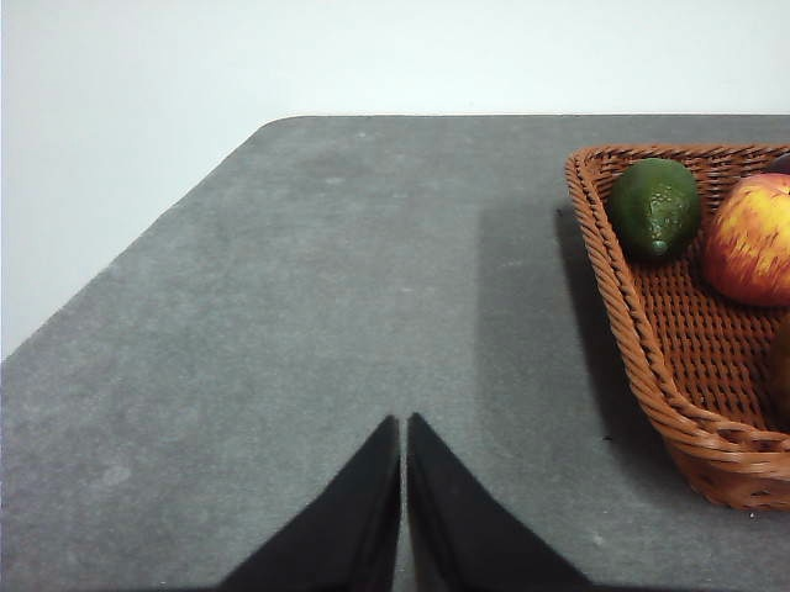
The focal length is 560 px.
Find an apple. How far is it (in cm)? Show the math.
Pixel: (753, 238)
Endpoints: (745, 178), (745, 304)
Size in the image = 304 - 178 = 126 px
Physical size ≈ 7.0 cm
Depth = focal length × physical size / size in the image = 560 × 7.0 / 126 = 31.1 cm
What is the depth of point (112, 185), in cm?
79.6
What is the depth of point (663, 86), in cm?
65.7
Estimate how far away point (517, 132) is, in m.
0.642
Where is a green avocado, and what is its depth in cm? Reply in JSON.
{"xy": [654, 205], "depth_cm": 34.4}
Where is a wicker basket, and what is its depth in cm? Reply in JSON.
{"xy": [642, 334], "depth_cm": 23.4}
